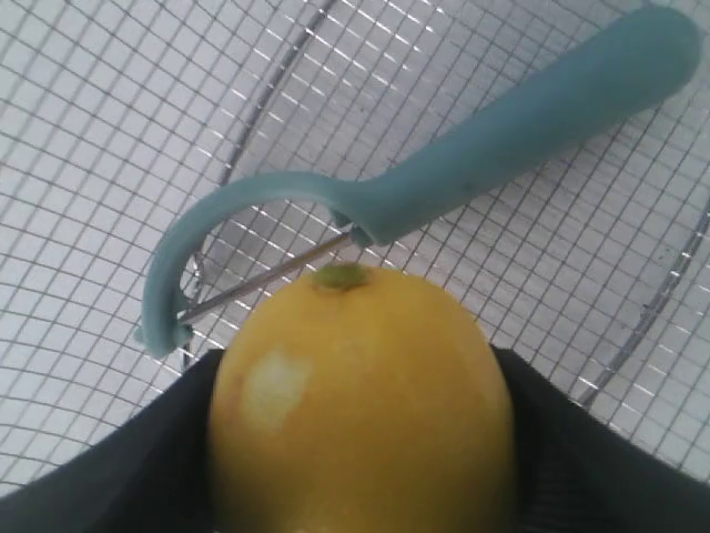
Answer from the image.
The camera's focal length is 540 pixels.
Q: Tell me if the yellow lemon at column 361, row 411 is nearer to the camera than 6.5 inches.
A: Yes
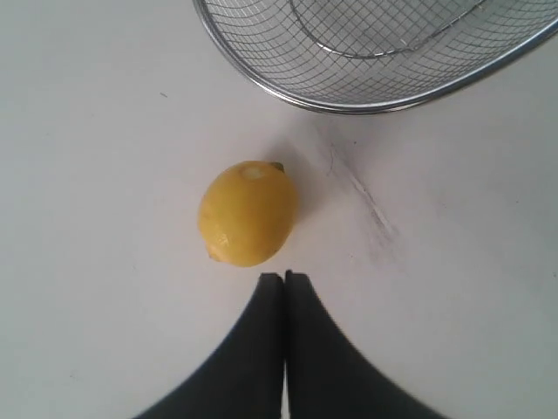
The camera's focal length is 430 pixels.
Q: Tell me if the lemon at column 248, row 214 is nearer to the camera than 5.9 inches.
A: No
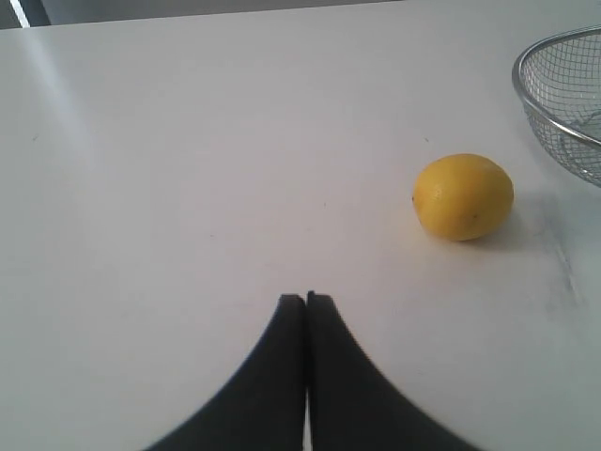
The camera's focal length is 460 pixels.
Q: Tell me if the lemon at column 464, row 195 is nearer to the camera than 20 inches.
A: Yes
